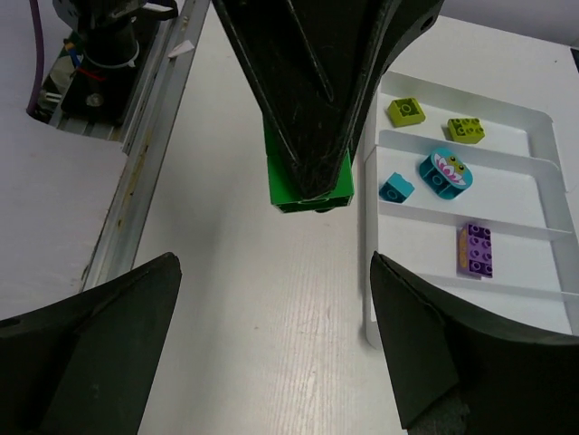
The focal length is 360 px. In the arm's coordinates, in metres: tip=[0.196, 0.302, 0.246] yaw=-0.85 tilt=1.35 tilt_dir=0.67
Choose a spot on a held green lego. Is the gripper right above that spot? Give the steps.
Held green lego: pixel (284, 188)
Going straight down, the gripper lands at: (235, 339)
Error right in the picture ~ -0.001 m
Error up in the picture ~ 0.021 m
Picture right, in the arm's axes = (cos(yaw), sin(yaw)) = (cos(-0.85), sin(-0.85)) = (0.660, -0.751)
Picture up, in the arm's axes = (-sin(yaw), cos(yaw)) = (0.751, 0.660)
Move = error right * picture right + error up * picture up = -0.001 * (0.660, -0.751) + 0.021 * (0.751, 0.660) = (0.015, 0.015) m
New position = tip + move = (0.196, 0.302) + (0.015, 0.015) = (0.211, 0.317) m
Length of the move = sqrt(0.015**2 + 0.015**2) = 0.021 m
Lined up (within 0.02 m)? 0.021 >= 0.02, so no
